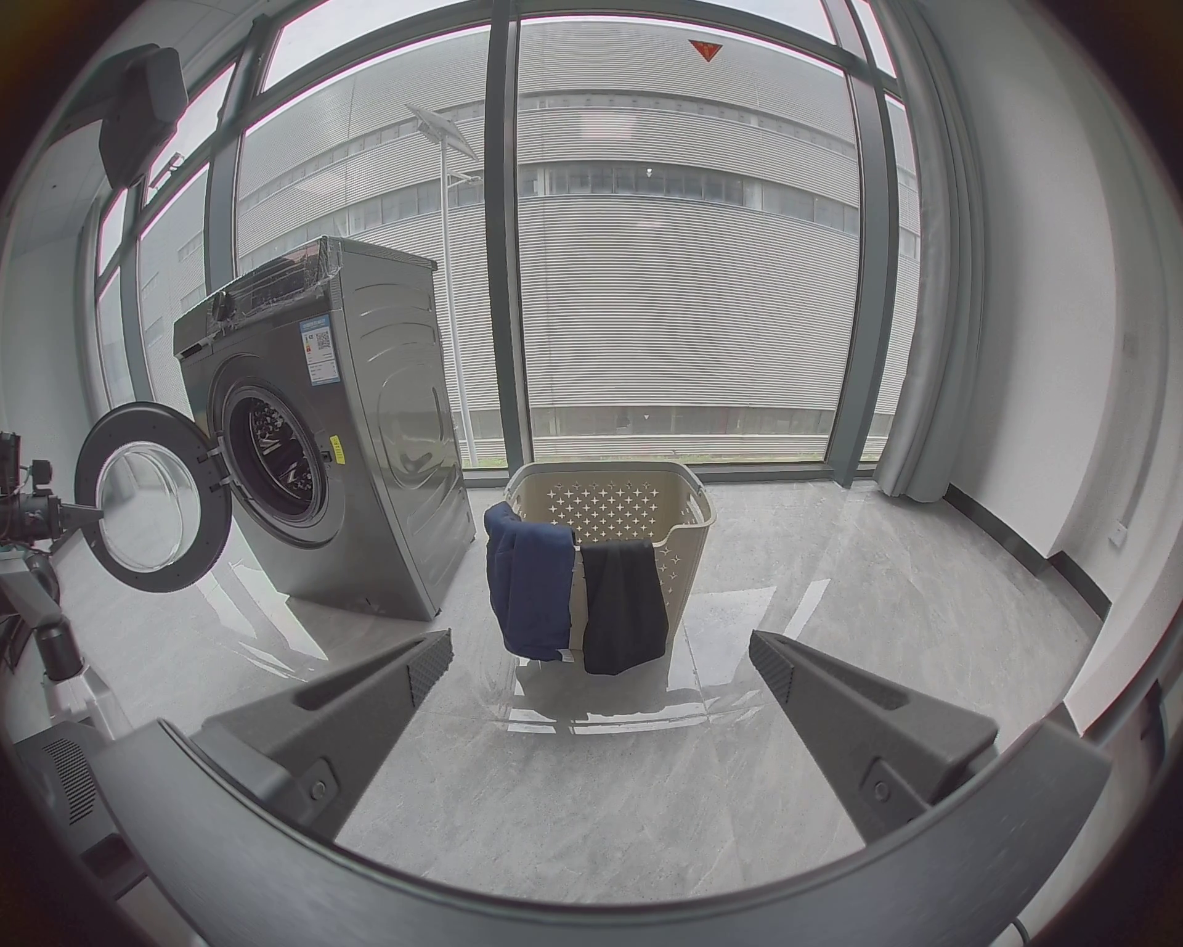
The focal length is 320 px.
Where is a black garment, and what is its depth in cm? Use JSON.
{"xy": [626, 606], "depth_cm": 51.6}
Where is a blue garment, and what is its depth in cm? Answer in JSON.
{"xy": [527, 557], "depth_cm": 48.3}
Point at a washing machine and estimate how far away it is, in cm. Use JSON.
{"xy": [322, 432], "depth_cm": 47.6}
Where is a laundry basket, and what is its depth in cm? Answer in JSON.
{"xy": [605, 501], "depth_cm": 76.2}
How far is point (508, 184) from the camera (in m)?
0.811
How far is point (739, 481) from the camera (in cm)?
137.1
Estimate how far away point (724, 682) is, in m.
0.574
